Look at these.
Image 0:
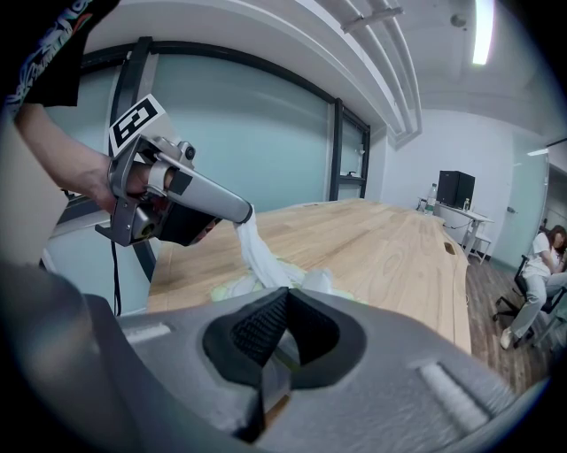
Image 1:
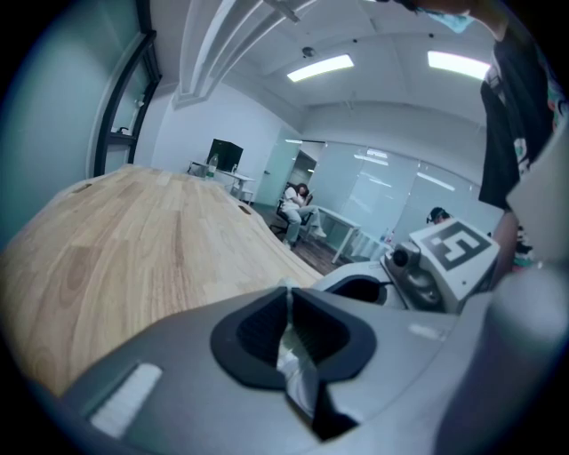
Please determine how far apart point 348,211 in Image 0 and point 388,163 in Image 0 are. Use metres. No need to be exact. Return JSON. {"estimate_m": 1.96}
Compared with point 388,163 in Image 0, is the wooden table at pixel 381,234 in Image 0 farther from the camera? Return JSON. {"estimate": false}
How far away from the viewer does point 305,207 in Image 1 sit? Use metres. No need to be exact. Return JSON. {"estimate_m": 2.54}
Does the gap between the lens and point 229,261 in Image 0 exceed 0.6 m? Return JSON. {"estimate": false}
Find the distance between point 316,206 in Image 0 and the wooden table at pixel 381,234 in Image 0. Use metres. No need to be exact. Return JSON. {"estimate_m": 0.42}
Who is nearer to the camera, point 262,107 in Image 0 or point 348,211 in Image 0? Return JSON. {"estimate": "point 348,211 in Image 0"}
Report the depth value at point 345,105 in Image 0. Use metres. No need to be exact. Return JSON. {"estimate_m": 1.20}
